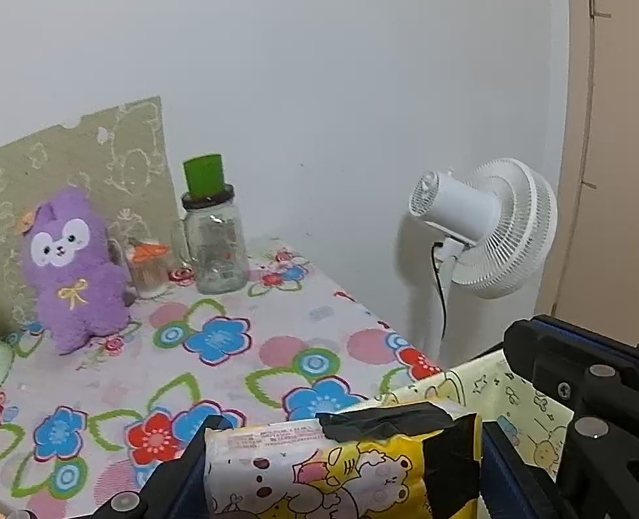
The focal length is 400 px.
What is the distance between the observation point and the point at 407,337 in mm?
1028

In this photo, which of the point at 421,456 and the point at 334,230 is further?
the point at 334,230

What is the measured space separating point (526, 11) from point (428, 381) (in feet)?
3.359

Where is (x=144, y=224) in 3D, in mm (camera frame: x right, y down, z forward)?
(-282, -63, 605)

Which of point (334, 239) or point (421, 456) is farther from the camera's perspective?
point (334, 239)

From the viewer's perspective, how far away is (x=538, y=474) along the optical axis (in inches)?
2.73

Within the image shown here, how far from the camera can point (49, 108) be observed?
463 millimetres

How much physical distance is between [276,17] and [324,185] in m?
0.324

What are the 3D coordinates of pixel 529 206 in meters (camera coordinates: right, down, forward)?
(0.366, -0.104, 0.639)

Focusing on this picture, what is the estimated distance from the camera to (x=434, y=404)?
10.4 centimetres

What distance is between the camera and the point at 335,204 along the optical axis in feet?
2.524

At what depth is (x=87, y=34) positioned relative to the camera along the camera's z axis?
44.9cm

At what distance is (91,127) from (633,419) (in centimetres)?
64.9

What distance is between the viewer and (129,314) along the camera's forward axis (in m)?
0.528

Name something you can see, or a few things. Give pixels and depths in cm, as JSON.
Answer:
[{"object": "pale yellow cartoon-print fabric bin", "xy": [525, 416], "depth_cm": 24.0}]

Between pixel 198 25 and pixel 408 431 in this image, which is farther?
pixel 198 25

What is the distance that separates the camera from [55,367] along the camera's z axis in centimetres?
43.3

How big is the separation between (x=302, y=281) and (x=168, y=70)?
386 millimetres
